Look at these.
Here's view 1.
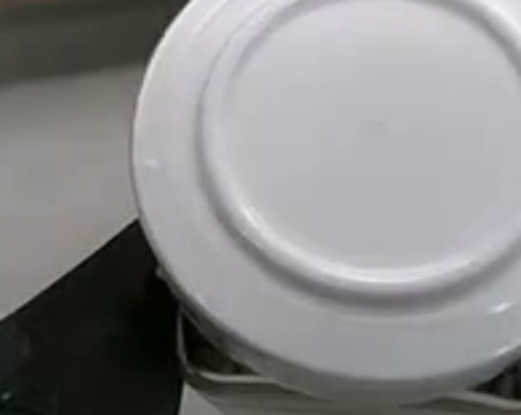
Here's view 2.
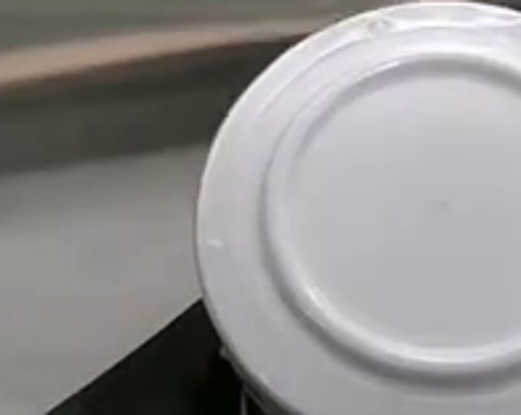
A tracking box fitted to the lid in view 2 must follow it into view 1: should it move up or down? Up
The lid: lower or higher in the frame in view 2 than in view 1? Lower
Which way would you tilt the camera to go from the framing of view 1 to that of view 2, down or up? Up
